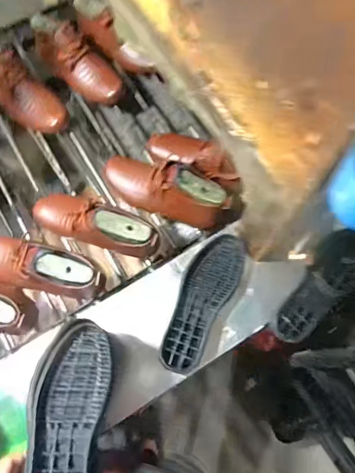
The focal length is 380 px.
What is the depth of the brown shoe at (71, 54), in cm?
93.7
